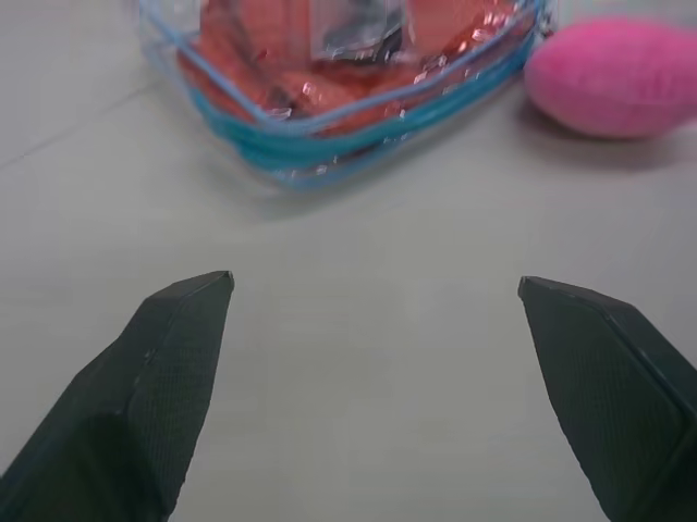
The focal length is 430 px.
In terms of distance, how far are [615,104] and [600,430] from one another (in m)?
0.207

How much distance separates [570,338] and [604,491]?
0.083 ft

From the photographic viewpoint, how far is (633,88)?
0.213 metres

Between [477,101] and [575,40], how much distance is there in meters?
0.058

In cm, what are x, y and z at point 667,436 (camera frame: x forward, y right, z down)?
(5.7, 4.3, 2.4)

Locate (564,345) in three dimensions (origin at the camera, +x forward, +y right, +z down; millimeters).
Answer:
(80, 41, 16)

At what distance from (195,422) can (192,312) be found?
0.019m

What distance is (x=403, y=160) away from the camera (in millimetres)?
225

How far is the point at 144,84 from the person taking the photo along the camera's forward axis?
0.291 m

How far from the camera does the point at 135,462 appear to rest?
0.058 metres

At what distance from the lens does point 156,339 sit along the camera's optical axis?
0.212ft

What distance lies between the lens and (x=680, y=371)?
0.061m

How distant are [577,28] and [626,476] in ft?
0.805

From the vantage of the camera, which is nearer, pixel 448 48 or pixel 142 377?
pixel 142 377

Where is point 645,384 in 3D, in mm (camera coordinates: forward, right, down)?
(61, 43, 18)

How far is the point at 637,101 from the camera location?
0.213 metres

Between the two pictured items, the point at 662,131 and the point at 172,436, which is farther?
the point at 662,131

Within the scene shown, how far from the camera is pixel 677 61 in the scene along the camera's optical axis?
0.679ft

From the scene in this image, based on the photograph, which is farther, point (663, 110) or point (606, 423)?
point (663, 110)

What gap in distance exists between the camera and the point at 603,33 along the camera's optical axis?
0.229 meters

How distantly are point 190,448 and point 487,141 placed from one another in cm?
21.2
